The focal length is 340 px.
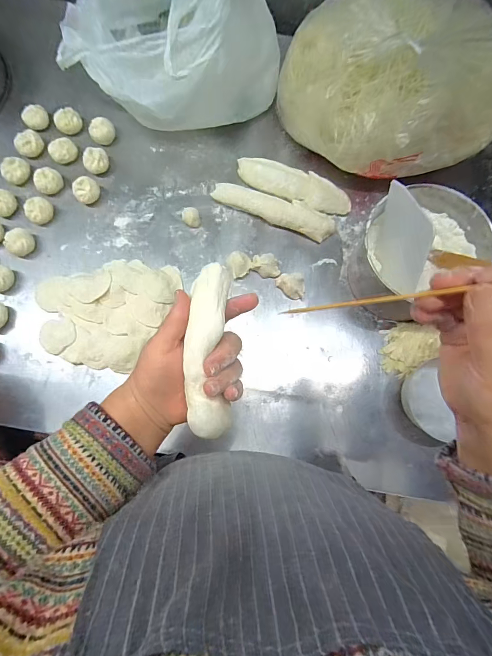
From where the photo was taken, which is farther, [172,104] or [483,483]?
[172,104]

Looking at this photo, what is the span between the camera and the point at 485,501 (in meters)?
0.238

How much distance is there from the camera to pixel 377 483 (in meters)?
0.493

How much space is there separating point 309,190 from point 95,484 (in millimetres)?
505

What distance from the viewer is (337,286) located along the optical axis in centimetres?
55.9

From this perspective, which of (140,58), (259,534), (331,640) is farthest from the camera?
(140,58)

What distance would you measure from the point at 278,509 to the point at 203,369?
0.393ft

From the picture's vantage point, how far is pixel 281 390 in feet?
1.719

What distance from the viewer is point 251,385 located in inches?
20.49

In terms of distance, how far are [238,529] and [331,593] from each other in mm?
69

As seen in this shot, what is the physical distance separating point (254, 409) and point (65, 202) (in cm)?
46.8

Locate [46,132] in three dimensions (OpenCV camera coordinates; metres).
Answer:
(-0.343, -0.336, 0.590)

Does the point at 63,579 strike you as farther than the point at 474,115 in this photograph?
No

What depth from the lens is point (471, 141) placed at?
508 mm

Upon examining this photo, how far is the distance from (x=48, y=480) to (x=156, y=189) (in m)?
0.486

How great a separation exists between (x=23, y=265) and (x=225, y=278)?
1.397ft

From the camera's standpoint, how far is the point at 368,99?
1.561 ft

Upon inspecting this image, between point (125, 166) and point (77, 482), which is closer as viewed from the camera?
point (77, 482)

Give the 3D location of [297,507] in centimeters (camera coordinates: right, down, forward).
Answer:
(3.7, 13.0, 24.8)

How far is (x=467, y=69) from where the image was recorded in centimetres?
46.1

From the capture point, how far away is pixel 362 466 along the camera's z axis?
0.502 metres

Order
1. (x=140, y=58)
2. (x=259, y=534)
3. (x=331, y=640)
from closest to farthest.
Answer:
(x=331, y=640), (x=259, y=534), (x=140, y=58)

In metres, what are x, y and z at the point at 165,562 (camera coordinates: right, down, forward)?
(-0.044, 0.129, 0.189)
